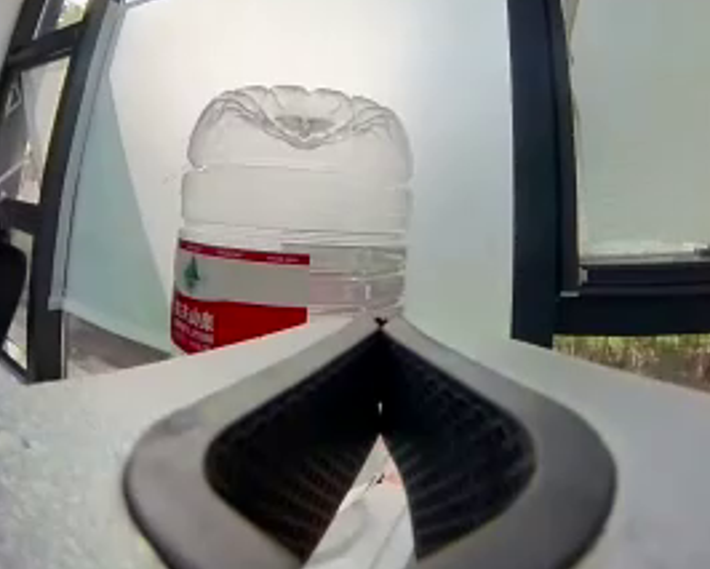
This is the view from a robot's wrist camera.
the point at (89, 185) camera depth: 1.4 m
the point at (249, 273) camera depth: 0.3 m
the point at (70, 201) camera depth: 1.4 m
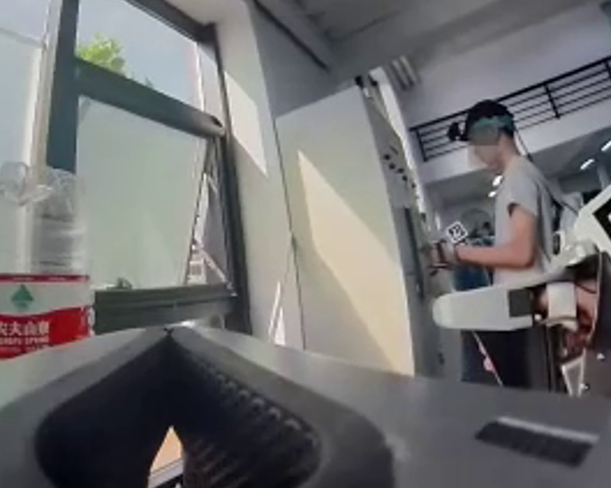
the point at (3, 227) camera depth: 0.3 m
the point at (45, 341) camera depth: 0.3 m
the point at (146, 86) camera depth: 1.2 m
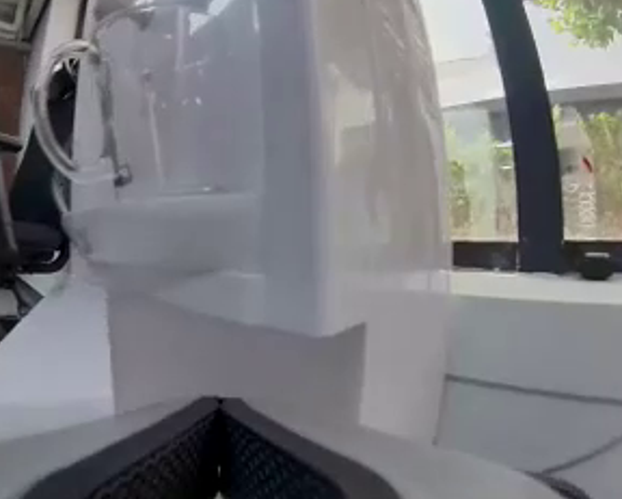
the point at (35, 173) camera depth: 0.8 m
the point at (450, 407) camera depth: 0.3 m
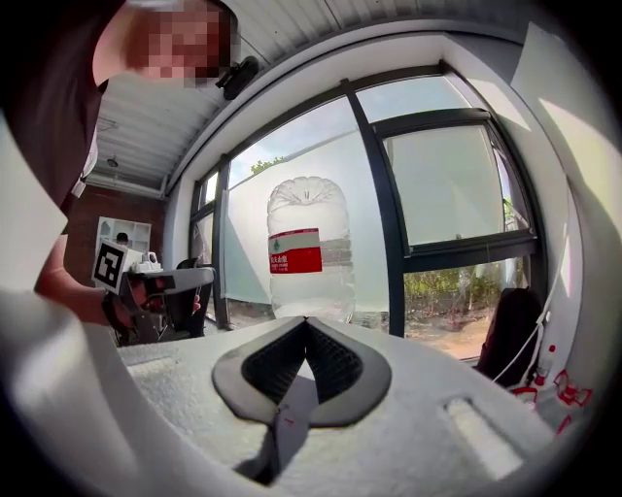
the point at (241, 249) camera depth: 1.3 m
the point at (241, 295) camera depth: 1.3 m
